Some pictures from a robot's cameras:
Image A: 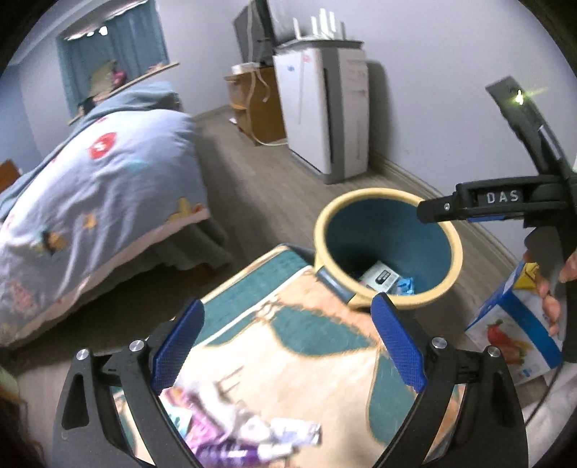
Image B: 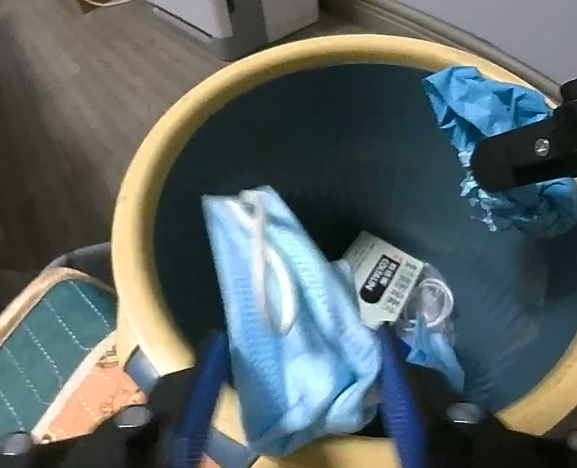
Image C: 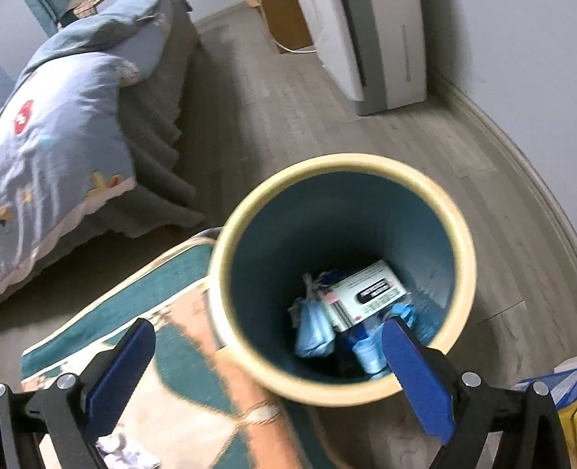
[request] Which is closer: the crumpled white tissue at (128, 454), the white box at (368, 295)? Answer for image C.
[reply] the crumpled white tissue
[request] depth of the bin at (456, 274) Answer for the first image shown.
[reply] approx. 25.9 cm
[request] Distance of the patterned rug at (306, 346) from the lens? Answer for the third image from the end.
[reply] approx. 26.5 cm
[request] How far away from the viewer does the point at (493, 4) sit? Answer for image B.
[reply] approx. 50.3 cm
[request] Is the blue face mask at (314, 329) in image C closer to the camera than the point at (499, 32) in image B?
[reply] yes
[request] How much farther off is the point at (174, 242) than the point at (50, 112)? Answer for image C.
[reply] approx. 36.4 cm
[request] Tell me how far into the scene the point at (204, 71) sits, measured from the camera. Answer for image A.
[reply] approx. 200.0 cm
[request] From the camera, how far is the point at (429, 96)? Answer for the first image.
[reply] approx. 51.4 cm
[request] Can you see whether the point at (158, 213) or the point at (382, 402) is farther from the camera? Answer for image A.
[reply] the point at (158, 213)
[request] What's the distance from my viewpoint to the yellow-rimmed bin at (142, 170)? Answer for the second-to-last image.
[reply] approx. 20.1 cm
